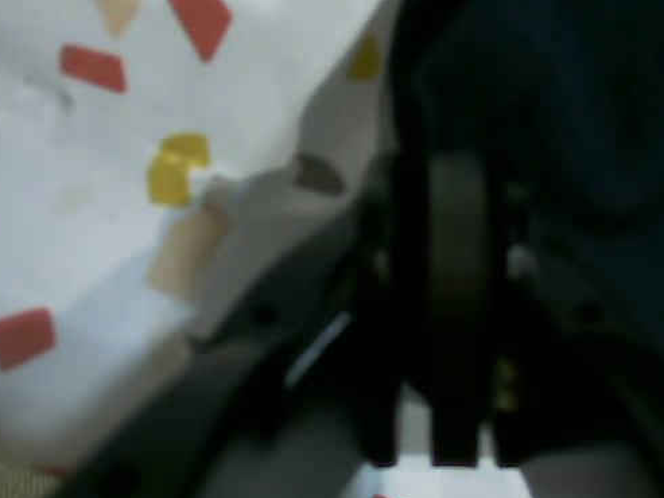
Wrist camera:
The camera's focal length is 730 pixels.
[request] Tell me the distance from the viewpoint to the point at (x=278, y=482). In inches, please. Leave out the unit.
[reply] 3.2
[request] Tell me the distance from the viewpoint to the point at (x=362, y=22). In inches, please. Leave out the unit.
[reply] 4.9
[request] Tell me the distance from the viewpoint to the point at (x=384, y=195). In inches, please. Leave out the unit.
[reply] 4.1
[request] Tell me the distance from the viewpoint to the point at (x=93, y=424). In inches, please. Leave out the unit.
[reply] 4.5
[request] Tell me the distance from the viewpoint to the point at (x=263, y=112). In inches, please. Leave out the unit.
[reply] 4.9
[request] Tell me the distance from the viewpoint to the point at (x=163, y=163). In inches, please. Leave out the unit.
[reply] 4.8
